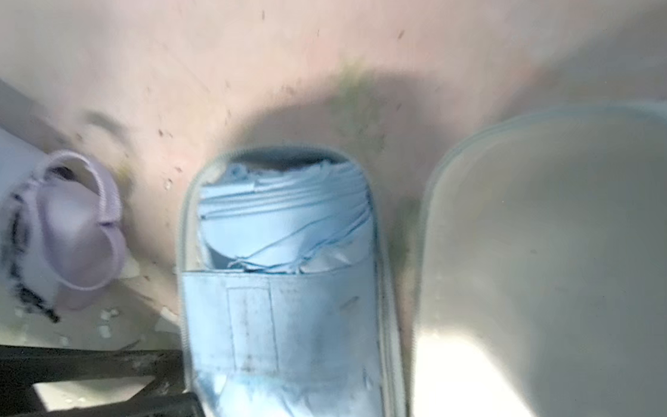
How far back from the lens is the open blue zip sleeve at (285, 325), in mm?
113 millimeters
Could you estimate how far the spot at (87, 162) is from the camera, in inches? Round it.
7 inches
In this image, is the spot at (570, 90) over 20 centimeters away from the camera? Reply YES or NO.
NO
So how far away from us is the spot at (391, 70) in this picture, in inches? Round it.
6 inches
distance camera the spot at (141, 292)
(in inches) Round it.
7 inches
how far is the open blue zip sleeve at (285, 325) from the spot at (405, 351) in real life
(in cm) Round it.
6 centimeters
